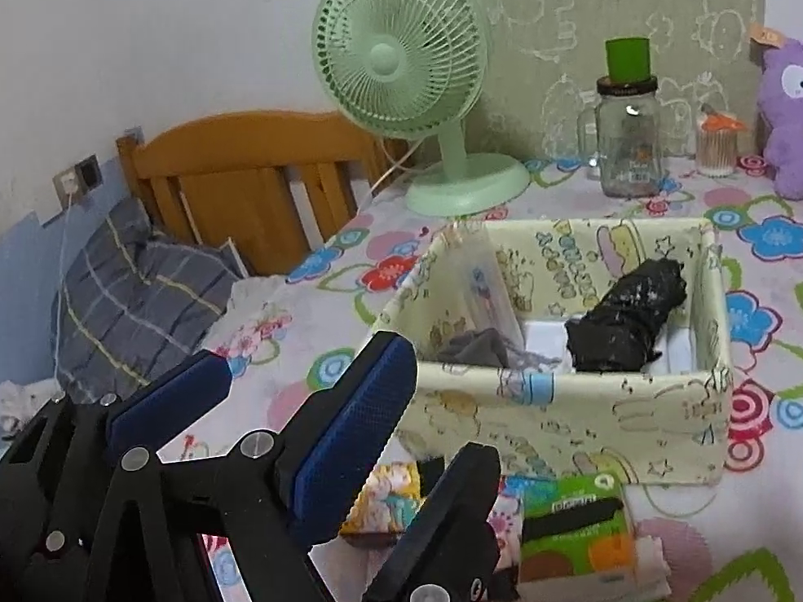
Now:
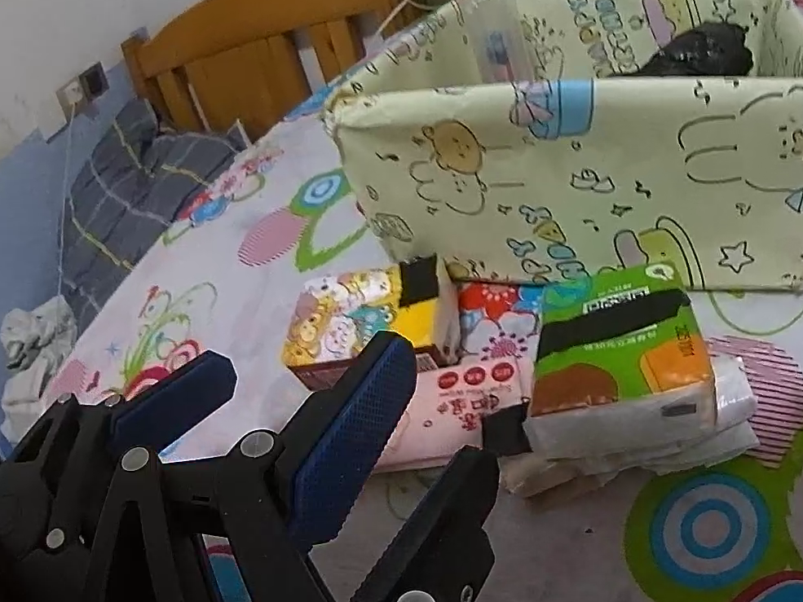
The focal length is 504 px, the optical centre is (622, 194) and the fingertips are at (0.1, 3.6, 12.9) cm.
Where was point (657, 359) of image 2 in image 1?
[598, 550]
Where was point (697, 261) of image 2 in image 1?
[632, 469]
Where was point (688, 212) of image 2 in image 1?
[623, 444]
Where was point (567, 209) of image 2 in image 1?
[539, 440]
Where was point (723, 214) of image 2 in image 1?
[648, 445]
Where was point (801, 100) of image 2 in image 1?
[697, 389]
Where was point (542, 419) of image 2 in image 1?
[526, 584]
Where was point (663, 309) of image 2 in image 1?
[604, 513]
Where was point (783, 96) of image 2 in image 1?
[684, 387]
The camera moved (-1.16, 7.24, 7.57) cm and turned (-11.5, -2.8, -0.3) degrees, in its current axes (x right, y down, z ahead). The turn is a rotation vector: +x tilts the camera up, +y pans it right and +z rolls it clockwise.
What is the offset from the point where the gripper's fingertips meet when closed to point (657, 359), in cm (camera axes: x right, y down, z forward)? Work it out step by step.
In image 1: (598, 550)
Lens distortion: too large to triangulate
Estimated depth ~ 13.8 cm
Right of the camera ~ 1.0 cm
Down from the camera ~ 4.7 cm
Offset = (right, down, depth) - fingertips = (1.0, 4.7, 13.8) - (0.1, 3.6, 12.9) = (0.9, 1.1, 0.9) cm
If I closed now, would that point be between the fingertips? maybe
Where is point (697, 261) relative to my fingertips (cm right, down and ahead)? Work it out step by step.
In image 1: (632, 469)
Lens distortion: too large to triangulate
Estimated depth ~ 19.5 cm
Right of the camera = (x - centre x) * depth / focal length = (697 - 622) * 19.5 / 504 = 2.9 cm
Down from the camera = (y - centre y) * depth / focal length = (261 - 194) * 19.5 / 504 = 2.6 cm
Offset = (right, down, depth) - fingertips = (2.9, 2.6, 19.5) - (0.1, 3.6, 12.9) = (2.8, -1.0, 6.6) cm
If I closed now, would that point be between the fingertips? no
